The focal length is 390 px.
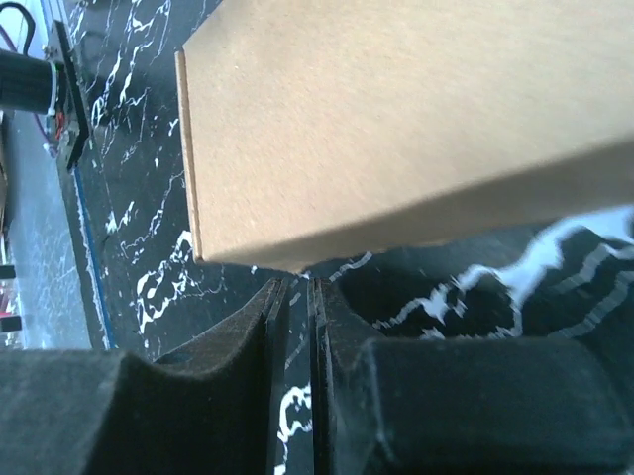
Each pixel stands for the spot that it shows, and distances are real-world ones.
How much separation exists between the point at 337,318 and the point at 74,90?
0.480 m

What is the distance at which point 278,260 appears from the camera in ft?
0.508

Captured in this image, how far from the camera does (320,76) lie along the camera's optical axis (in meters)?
0.105

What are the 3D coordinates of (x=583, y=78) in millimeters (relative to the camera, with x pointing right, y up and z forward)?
(44, 27, 64)

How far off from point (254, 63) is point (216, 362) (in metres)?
0.096

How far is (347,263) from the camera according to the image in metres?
0.165

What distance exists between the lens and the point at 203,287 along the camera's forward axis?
0.806 feet

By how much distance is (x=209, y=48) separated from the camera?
143 mm

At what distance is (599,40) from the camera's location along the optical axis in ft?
0.206

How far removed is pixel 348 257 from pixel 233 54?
8.8 centimetres

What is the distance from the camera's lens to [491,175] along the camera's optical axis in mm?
75

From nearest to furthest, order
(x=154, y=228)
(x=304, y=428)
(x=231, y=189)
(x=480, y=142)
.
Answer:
(x=480, y=142)
(x=231, y=189)
(x=304, y=428)
(x=154, y=228)

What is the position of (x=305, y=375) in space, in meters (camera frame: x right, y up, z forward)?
(-0.006, -0.063, 0.183)

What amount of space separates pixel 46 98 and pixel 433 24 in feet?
1.669

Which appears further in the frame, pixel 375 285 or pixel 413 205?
pixel 375 285

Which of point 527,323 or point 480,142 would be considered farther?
point 527,323

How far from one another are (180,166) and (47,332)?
46.3 centimetres

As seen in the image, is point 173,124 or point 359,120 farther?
point 173,124

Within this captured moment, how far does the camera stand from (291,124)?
113mm

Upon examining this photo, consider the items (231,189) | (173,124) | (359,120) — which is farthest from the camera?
(173,124)

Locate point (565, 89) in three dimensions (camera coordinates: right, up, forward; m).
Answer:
(0.042, 0.026, 0.066)

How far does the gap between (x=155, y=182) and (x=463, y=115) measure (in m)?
0.265

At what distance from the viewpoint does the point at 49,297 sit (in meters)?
0.548
